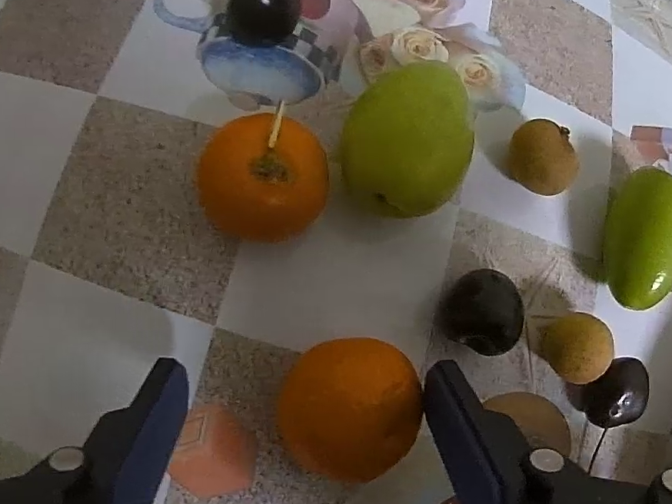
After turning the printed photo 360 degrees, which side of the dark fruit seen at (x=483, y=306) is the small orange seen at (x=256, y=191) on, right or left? left
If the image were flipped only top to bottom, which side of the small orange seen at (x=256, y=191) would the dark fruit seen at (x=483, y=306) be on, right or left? right
